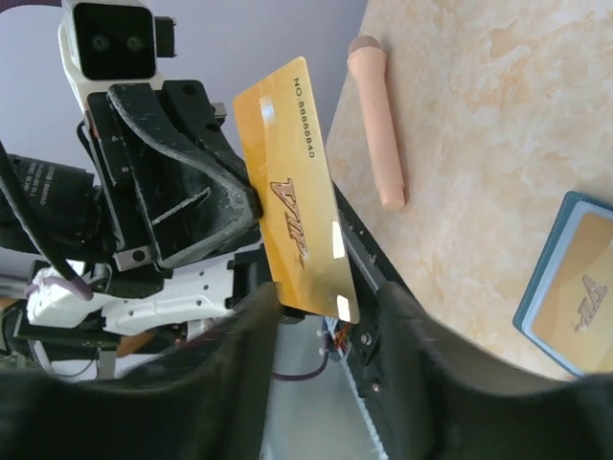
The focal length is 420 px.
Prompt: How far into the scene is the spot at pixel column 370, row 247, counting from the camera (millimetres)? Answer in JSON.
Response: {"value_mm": 514}

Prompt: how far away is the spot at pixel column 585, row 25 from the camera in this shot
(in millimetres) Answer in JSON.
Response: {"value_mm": 261}

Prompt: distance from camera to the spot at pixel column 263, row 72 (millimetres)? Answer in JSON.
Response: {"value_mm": 677}

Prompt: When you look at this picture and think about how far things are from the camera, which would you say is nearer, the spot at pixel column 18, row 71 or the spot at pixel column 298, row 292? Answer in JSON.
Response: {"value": "spot at pixel column 298, row 292"}

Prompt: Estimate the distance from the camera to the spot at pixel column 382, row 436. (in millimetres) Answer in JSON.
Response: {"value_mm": 427}

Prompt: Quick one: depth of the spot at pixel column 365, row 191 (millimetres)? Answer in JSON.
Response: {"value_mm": 541}

